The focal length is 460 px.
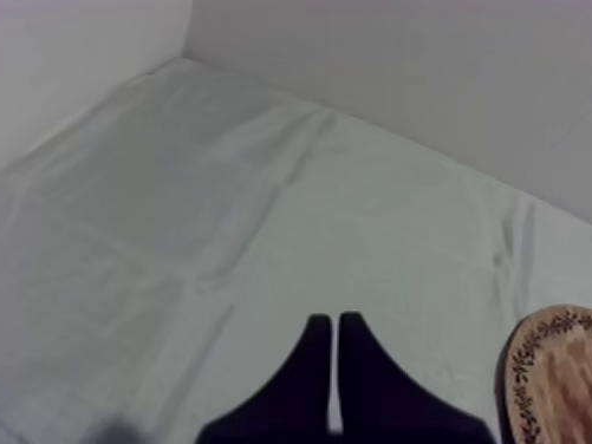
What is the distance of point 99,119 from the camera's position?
1.648 ft

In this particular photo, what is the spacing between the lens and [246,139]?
1.750ft

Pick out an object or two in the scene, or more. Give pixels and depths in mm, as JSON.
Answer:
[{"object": "pale wall", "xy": [461, 72], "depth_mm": 559}]

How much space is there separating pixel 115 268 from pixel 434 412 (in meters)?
0.332

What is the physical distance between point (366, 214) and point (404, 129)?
0.217 metres

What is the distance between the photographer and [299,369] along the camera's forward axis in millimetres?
85

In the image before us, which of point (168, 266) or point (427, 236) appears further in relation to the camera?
point (427, 236)

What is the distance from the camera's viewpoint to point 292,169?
50.4 centimetres

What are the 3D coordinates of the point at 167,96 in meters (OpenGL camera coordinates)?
(-0.173, 0.167, -0.576)

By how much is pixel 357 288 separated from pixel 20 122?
1.277 ft

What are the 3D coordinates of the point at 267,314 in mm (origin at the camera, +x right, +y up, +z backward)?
(-22, -71, -344)

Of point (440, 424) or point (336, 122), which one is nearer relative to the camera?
point (440, 424)

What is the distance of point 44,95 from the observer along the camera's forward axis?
440 mm

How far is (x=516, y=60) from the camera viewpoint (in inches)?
20.63

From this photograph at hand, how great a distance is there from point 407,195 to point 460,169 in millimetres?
135

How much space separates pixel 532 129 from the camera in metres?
0.560

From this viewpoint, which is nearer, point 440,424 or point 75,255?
point 440,424

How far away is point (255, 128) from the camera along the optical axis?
557 mm
